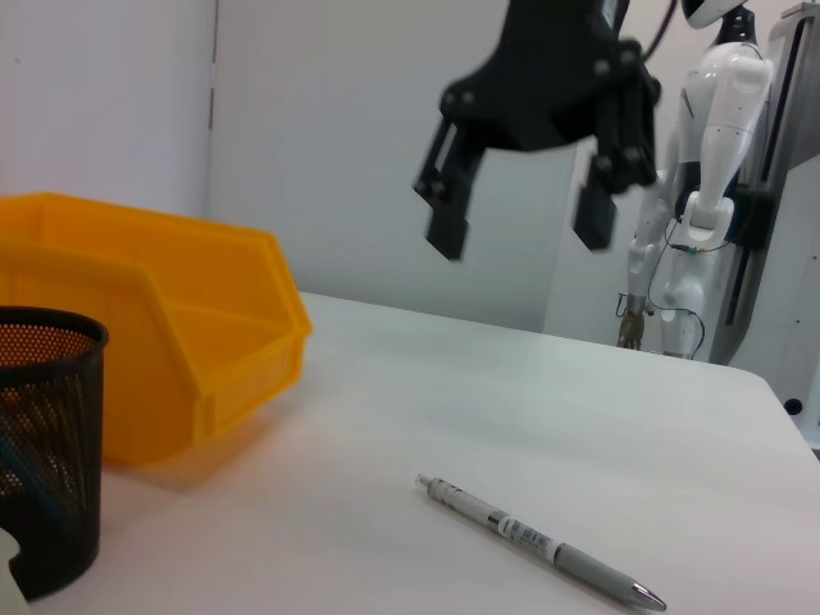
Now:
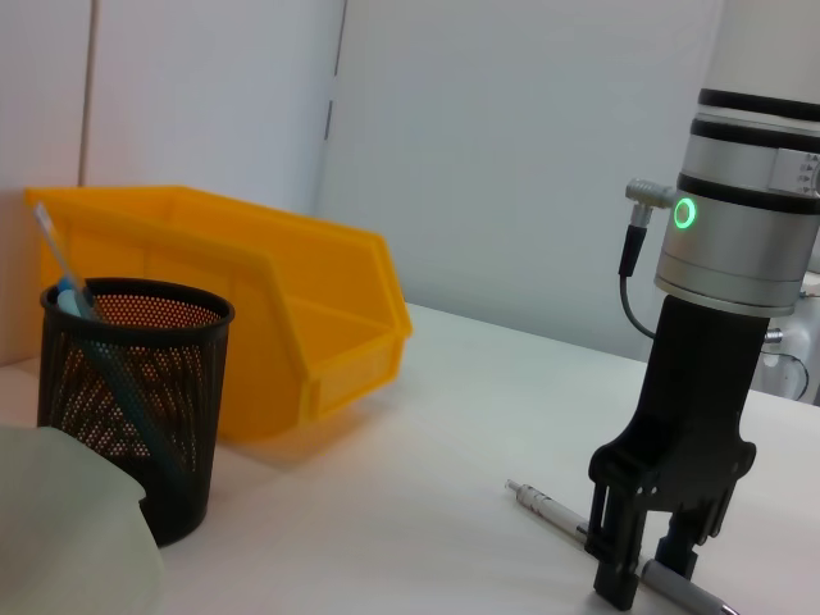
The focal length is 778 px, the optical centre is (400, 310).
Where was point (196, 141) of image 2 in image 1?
[65, 143]
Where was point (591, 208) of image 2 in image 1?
[485, 185]
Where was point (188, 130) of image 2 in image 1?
[55, 132]
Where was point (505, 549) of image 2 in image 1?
[418, 548]
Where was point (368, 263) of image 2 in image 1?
[259, 263]
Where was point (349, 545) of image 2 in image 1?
[255, 565]
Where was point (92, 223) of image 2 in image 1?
out of view
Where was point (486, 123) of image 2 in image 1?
[374, 106]
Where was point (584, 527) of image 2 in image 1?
[496, 516]
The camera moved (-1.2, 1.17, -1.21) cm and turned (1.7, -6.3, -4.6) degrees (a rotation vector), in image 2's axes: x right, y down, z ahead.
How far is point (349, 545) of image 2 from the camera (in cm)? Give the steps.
In image 1: (255, 565)
Lens distortion: small
With the camera's turn undone = (255, 565) rotated by (-1.7, 6.3, 4.6) degrees = (320, 578)
Parallax in y = 578 − 545 = 33 px
Pixels from centre = 578 − 310 = 268 px
Depth = (focal length × move down − pixels from centre × move ahead) / parallax = (778 × 1.17 − 268 × (-1.21)) / 33 = (910.26 − (-324.28)) / 33 = 1234.54 / 33 = 37.4 cm
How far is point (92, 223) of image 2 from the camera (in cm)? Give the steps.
In image 1: out of view, so can't triangulate
Estimated depth ≈ 46.9 cm
